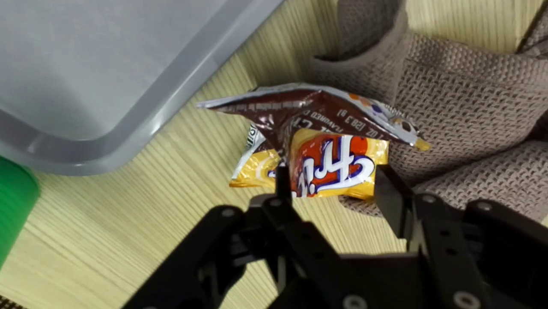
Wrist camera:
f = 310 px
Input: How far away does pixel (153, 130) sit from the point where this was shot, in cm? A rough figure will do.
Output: About 20 cm.
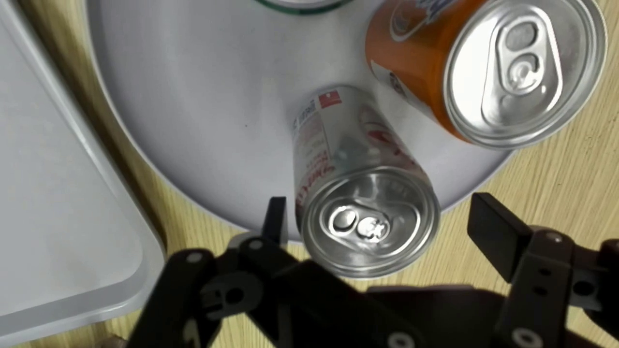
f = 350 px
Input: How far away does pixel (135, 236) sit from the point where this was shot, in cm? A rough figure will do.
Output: About 25 cm.
